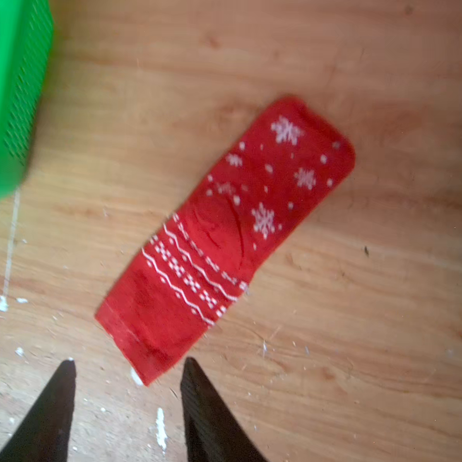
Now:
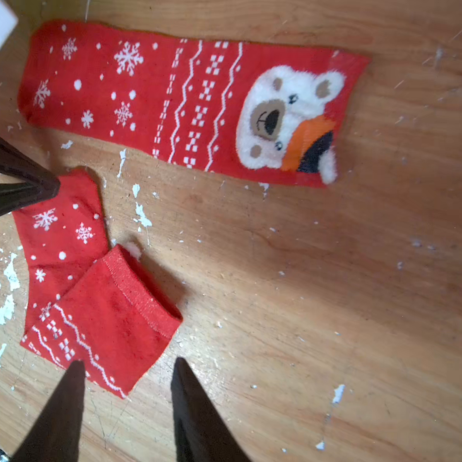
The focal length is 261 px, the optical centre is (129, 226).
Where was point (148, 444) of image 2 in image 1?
out of view
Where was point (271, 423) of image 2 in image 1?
out of view
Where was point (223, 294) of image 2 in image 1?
out of view
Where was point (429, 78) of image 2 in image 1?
[265, 363]
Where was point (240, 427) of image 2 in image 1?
out of view
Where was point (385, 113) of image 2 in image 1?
[241, 387]
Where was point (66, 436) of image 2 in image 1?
on the gripper
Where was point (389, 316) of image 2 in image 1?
out of view
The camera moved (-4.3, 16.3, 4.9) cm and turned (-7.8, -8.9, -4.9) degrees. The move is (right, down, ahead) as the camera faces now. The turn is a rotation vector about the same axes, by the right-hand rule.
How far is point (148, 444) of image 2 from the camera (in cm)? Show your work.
Same point in image 1: out of view, so can't triangulate
Estimated depth ≈ 19.8 cm
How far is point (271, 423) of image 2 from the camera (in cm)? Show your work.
Same point in image 1: out of view, so can't triangulate
Estimated depth ≈ 17.2 cm
